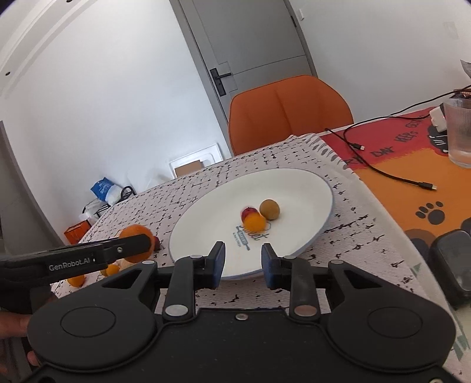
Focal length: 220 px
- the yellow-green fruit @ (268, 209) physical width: 28 millimeters
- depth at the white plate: 277 millimeters
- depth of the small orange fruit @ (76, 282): 288 millimeters
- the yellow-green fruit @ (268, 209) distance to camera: 275 millimeters
